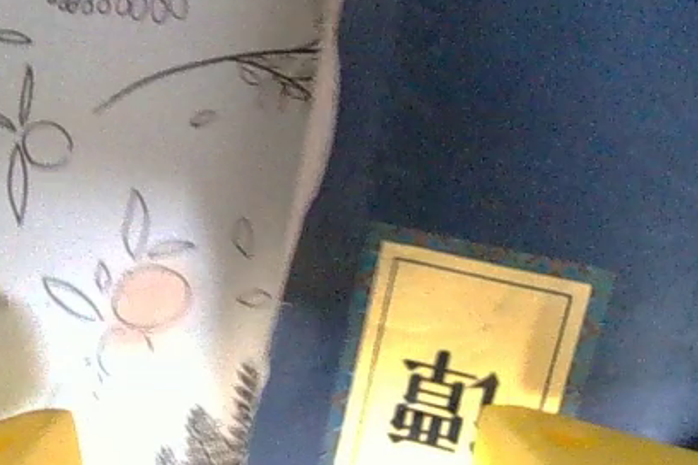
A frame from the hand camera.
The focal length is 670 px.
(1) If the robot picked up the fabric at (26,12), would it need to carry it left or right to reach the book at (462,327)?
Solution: right
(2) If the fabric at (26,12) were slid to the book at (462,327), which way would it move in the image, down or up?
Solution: down
